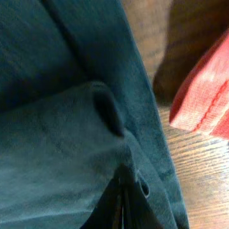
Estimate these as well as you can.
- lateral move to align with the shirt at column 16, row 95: left 42 mm
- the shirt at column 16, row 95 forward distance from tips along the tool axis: 5 mm
